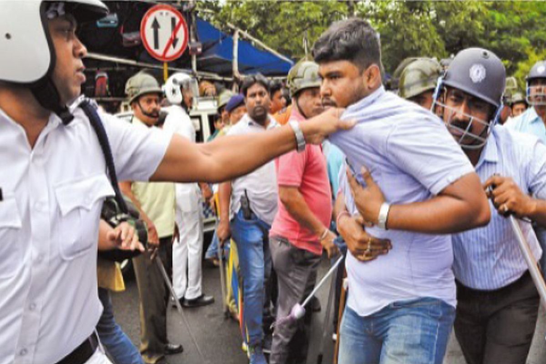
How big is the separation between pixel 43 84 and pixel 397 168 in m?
1.30

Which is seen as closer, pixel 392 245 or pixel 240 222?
pixel 392 245

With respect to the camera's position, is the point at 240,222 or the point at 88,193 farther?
the point at 240,222

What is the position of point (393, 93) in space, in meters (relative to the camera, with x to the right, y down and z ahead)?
(0.50, -0.37, 2.48)

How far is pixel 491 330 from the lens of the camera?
2.99 m

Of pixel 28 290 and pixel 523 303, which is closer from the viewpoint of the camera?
pixel 28 290

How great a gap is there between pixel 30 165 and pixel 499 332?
231cm

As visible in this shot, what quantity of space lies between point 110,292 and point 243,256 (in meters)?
2.64

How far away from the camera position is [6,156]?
1.77m

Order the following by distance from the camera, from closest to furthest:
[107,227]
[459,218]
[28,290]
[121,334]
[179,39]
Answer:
[28,290]
[459,218]
[107,227]
[121,334]
[179,39]

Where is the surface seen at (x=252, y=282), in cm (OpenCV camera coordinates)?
(-16, 78, 462)

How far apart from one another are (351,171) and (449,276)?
590mm

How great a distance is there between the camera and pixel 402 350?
2.36 meters

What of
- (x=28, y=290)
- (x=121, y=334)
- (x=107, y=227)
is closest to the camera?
(x=28, y=290)

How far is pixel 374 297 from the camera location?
2455 mm

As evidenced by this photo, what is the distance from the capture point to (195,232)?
20.4 feet

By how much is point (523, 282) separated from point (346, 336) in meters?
0.96

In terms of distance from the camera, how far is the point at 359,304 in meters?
2.53

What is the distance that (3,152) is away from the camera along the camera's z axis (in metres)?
1.76

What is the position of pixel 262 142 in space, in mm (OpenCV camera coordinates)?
(-41, -156, 2365)

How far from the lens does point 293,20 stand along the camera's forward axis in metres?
19.7

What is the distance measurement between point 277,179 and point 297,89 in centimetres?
80

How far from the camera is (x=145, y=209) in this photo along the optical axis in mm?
4891
